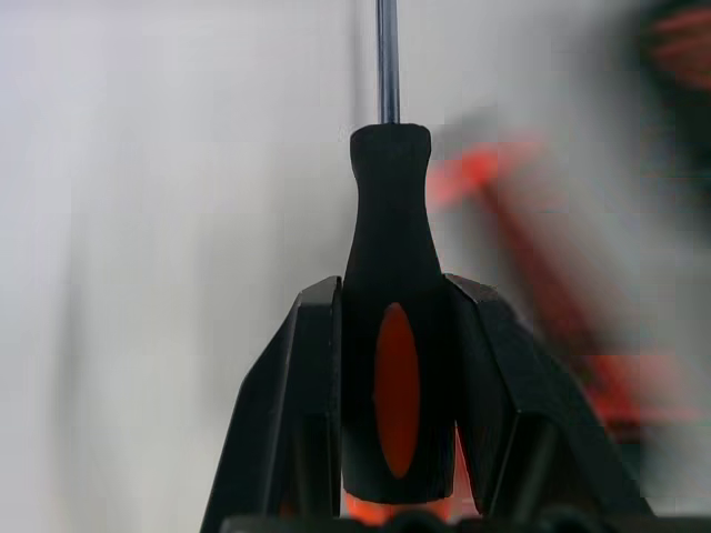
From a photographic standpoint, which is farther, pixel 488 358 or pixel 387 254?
pixel 387 254

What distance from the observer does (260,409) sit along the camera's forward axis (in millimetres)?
64

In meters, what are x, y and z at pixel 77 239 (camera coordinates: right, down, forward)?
(-0.088, -0.009, 0.137)

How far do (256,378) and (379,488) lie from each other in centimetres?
3.2

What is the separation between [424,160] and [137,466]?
0.11m

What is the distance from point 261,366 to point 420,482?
0.04 metres

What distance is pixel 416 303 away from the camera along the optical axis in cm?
8.4

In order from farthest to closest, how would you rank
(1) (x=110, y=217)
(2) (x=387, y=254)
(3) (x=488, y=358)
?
(1) (x=110, y=217) > (2) (x=387, y=254) > (3) (x=488, y=358)

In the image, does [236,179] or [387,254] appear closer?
[387,254]

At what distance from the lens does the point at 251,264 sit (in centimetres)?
14.1

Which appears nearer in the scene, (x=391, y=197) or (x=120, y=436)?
(x=391, y=197)

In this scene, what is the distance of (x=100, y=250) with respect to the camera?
0.14 meters

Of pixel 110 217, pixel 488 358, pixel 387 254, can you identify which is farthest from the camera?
pixel 110 217

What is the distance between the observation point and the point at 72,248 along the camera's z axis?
5.37 inches

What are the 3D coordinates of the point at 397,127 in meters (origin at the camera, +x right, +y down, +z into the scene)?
(0.010, -0.032, 0.099)

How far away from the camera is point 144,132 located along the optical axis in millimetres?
151

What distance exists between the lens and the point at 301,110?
0.16 metres

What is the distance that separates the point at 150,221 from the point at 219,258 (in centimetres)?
2.6

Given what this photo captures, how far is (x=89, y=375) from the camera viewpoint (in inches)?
4.94

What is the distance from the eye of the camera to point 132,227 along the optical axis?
0.461 feet

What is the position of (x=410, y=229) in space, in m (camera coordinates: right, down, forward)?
(0.011, -0.008, 0.091)

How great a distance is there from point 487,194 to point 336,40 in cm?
8.5
